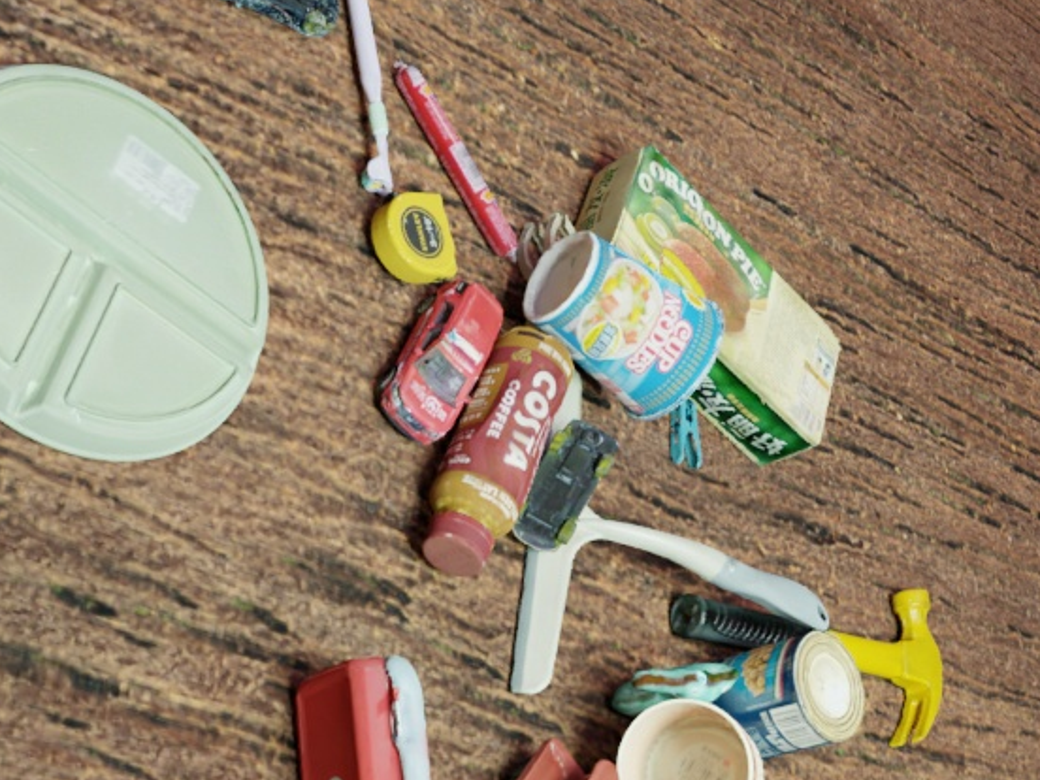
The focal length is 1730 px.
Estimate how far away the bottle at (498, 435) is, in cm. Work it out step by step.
Opposite edges: (552, 335), (438, 571)
Real size ≈ 16.5 cm
Size in pixels = √((552 - 438)² + (571 - 335)²) = 262 px
Distance = focal length · real size / size in pixels = 1730 · 16.5 / 262 = 109.0 cm
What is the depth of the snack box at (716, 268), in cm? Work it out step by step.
Opposite edges: (588, 189), (823, 432)
Real size ≈ 25.2 cm
Size in pixels = √((823 - 588)² + (432 - 189)²) = 338 px
Distance = focal length · real size / size in pixels = 1730 · 25.2 / 338 = 129.0 cm
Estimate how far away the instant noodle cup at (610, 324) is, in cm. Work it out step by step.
Opposite edges: (531, 269), (704, 379)
Real size ≈ 13.7 cm
Size in pixels = √((704 - 531)² + (379 - 269)²) = 205 px
Distance = focal length · real size / size in pixels = 1730 · 13.7 / 205 = 115.6 cm
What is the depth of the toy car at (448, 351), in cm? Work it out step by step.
Opposite edges: (483, 286), (401, 433)
Real size ≈ 10.6 cm
Size in pixels = √((483 - 401)² + (433 - 286)²) = 168 px
Distance = focal length · real size / size in pixels = 1730 · 10.6 / 168 = 109.2 cm
